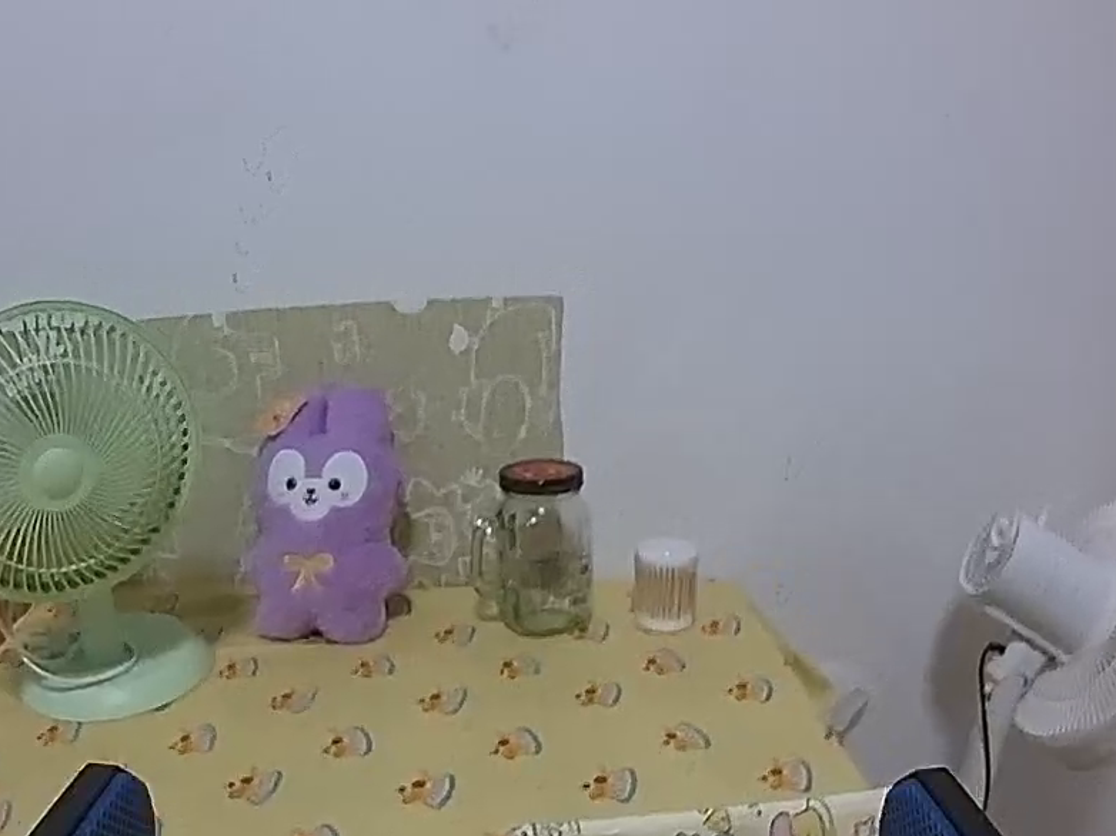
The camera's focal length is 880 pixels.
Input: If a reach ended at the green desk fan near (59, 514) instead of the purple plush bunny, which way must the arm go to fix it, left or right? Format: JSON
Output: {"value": "right"}
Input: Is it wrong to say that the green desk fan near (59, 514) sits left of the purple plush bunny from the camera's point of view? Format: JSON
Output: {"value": "no"}
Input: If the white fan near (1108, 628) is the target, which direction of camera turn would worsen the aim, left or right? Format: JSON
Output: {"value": "left"}
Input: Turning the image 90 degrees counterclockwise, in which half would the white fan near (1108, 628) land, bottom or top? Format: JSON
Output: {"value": "top"}
